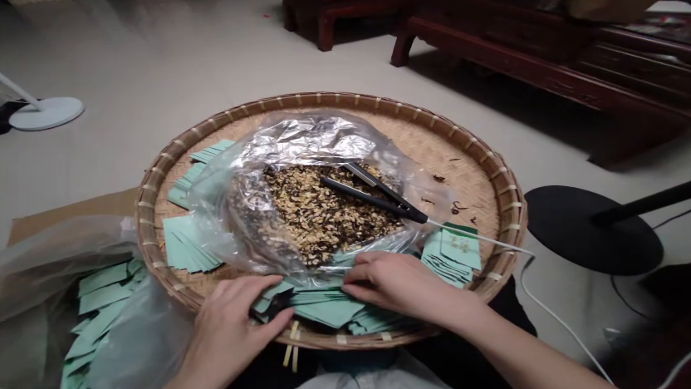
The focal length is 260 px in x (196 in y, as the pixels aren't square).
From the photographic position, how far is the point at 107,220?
0.41 metres

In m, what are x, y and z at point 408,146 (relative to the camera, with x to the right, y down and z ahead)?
(0.149, -0.154, 0.639)

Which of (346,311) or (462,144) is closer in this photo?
(346,311)

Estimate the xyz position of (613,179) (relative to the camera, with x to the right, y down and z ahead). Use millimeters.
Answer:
(1146, -101, 1318)

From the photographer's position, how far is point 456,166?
23.59 inches

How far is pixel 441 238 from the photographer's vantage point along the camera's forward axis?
456 mm

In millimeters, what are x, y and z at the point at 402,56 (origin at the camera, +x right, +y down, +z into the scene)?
(365, -1154, 1574)

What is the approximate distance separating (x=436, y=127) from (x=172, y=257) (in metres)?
0.65

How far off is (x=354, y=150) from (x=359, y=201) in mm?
105

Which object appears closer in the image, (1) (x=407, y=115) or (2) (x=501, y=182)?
(2) (x=501, y=182)

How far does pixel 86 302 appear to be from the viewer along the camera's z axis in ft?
1.98

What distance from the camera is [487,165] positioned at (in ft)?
1.85

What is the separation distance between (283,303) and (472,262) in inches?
10.73

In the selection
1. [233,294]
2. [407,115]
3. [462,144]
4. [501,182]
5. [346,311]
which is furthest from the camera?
[407,115]

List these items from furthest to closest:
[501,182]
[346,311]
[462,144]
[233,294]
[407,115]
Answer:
[407,115] → [462,144] → [501,182] → [346,311] → [233,294]

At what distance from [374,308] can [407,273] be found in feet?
0.33

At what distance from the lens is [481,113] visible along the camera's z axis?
5.180 feet

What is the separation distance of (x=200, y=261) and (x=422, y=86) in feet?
6.10

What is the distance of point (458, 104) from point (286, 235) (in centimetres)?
166.7

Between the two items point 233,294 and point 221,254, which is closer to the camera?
point 233,294

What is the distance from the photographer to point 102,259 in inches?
23.89

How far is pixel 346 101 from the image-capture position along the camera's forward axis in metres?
0.67

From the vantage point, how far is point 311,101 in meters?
0.67
